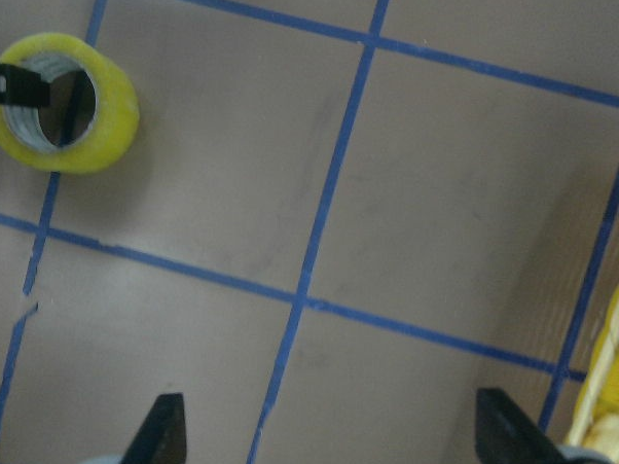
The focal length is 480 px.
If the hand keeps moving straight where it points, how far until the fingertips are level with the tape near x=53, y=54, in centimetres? 24.7
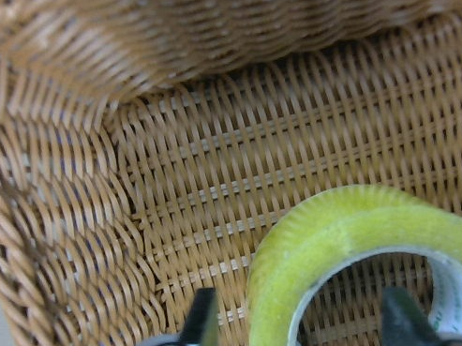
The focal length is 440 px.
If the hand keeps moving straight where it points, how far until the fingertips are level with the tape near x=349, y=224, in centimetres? 0.8
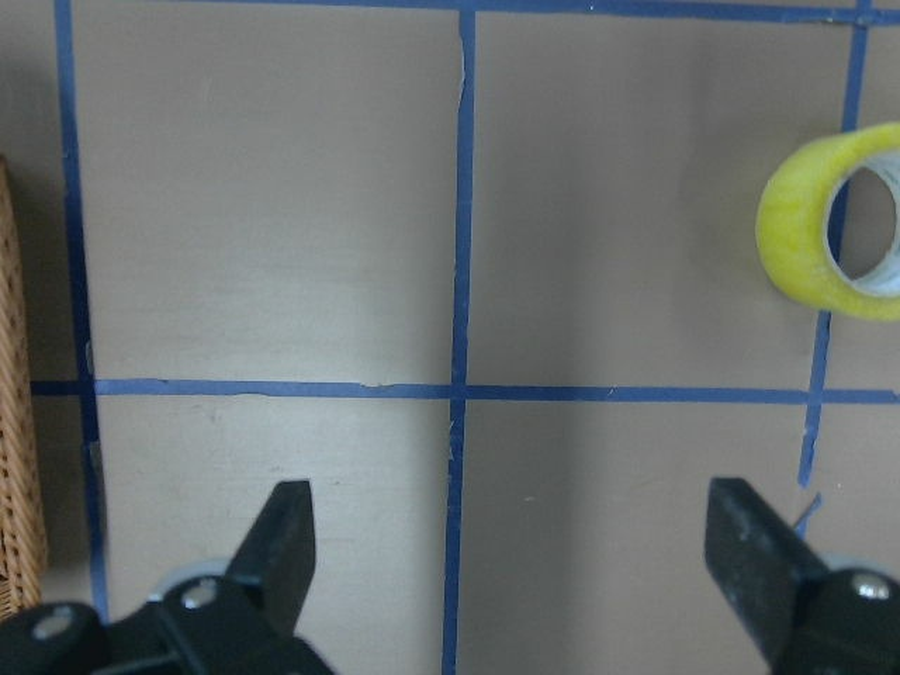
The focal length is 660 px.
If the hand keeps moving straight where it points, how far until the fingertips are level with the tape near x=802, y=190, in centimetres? 24.4
